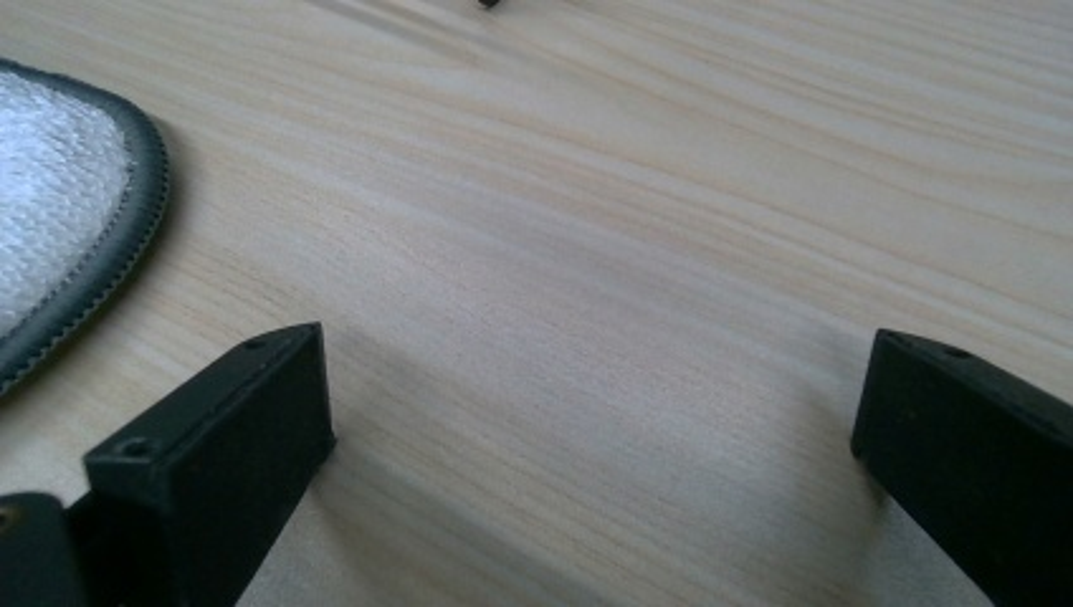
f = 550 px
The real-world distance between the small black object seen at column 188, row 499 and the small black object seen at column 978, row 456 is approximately 9.9 cm.
